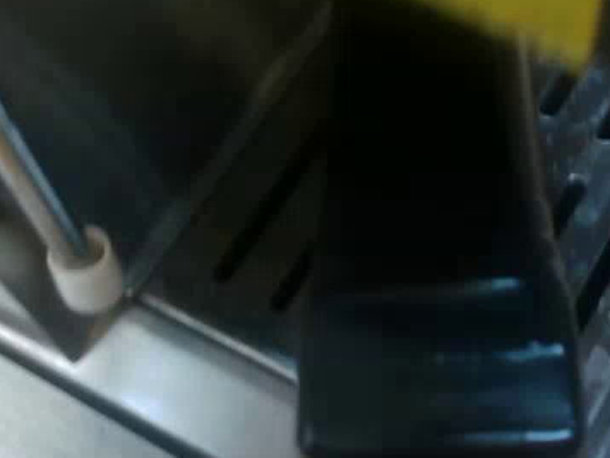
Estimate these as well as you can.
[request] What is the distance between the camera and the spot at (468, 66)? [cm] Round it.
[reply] around 11 centimeters
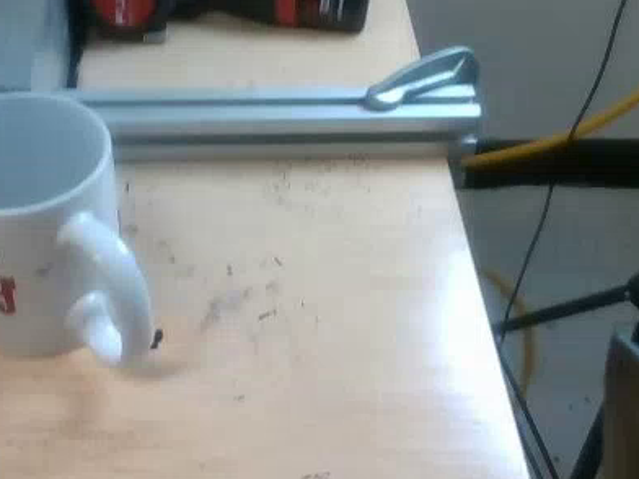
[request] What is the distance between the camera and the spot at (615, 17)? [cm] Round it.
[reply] around 142 centimeters
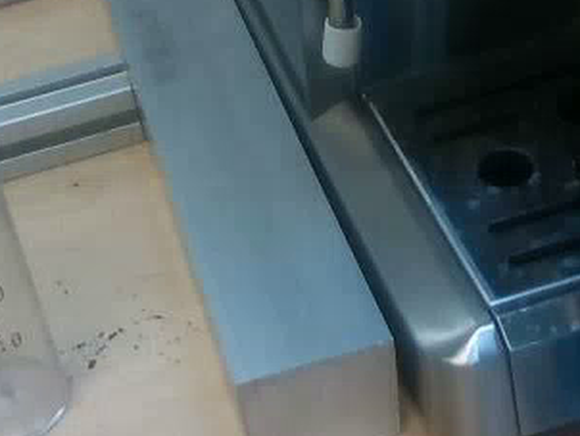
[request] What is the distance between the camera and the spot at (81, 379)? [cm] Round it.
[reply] around 43 centimeters
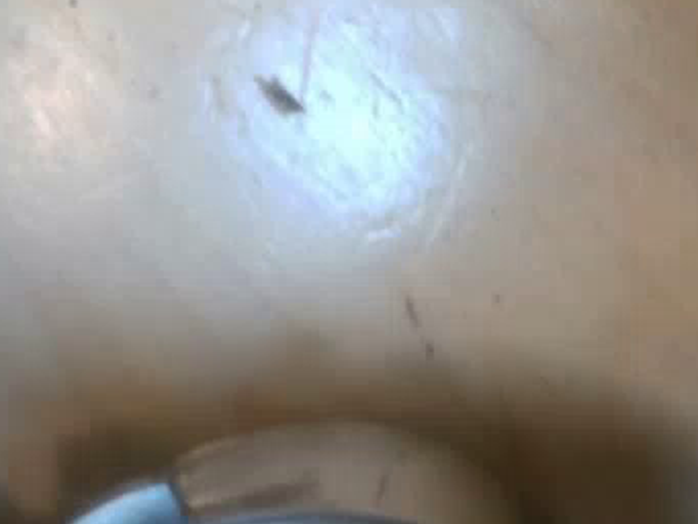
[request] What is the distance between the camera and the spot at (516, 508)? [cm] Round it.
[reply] around 13 centimeters
